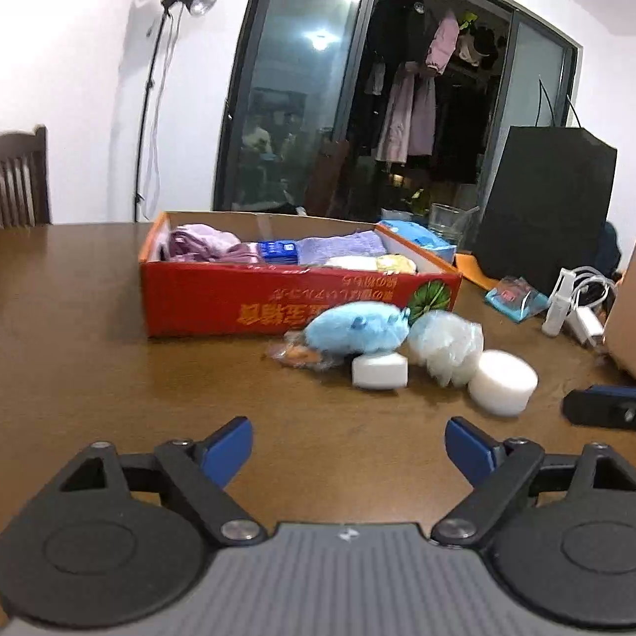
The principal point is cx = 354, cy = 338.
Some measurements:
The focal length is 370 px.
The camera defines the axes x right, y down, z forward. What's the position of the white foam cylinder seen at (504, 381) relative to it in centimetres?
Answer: (12.7, 4.1, 28.6)
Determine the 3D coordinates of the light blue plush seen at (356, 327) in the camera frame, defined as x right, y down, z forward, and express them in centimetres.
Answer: (0.4, -0.3, 28.4)
